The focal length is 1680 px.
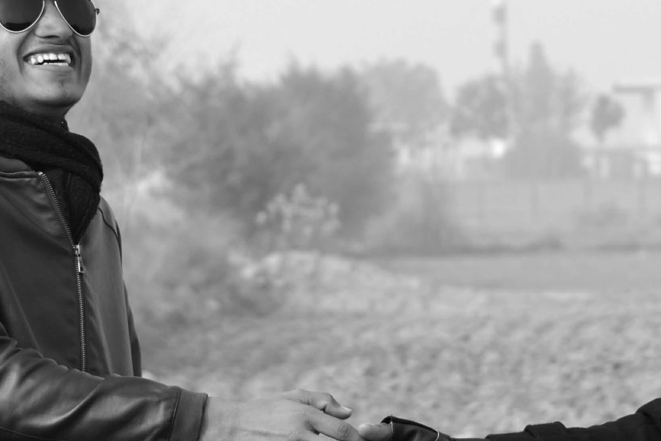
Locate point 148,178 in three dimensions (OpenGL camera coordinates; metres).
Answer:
(-2.35, 0.54, -21.77)

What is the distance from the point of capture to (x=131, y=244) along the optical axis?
56.7 feet

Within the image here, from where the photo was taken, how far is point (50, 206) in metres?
3.02

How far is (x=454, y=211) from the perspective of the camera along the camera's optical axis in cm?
4918

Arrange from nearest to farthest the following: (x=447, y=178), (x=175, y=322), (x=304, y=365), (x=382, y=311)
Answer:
(x=304, y=365) < (x=175, y=322) < (x=382, y=311) < (x=447, y=178)

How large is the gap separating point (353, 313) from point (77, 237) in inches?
599

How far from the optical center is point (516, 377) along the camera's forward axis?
12223 millimetres

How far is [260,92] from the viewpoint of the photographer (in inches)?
1069

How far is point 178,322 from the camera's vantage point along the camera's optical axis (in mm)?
15775

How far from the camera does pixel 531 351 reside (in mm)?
13377

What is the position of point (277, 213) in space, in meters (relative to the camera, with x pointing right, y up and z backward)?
(-0.80, 0.10, -25.30)

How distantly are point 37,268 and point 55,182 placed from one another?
0.19 m

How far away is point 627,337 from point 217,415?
11.4 meters

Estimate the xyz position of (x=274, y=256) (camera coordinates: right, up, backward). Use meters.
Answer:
(-0.74, -0.48, -22.19)

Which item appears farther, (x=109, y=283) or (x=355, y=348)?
(x=355, y=348)

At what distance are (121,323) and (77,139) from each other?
0.37 meters

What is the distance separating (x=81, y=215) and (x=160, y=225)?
1635 centimetres

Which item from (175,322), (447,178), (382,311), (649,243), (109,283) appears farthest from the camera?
(447,178)

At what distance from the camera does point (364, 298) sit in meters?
19.9

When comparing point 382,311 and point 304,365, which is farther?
point 382,311

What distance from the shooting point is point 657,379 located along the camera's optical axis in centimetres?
1168

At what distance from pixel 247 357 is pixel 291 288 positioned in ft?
19.1
